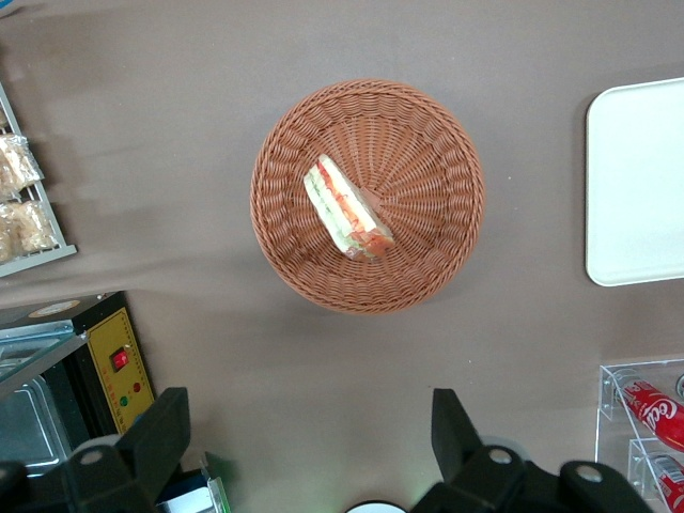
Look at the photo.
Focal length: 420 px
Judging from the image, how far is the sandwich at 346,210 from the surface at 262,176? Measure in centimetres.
It comes to 12.3 cm.
